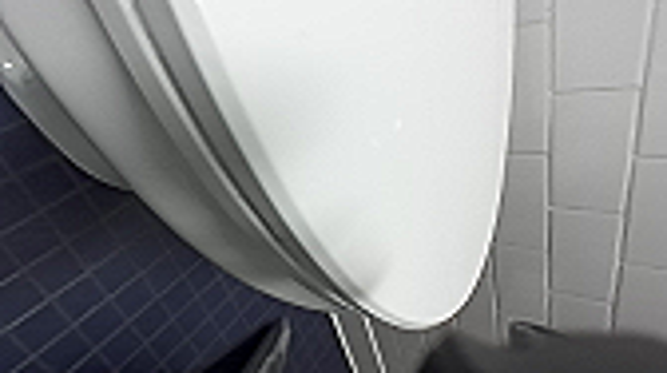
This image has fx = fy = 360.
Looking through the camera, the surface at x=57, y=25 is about 0.118 m away.
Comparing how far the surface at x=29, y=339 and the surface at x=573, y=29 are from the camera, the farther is the surface at x=29, y=339.
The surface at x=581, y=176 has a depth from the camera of 0.439 m.
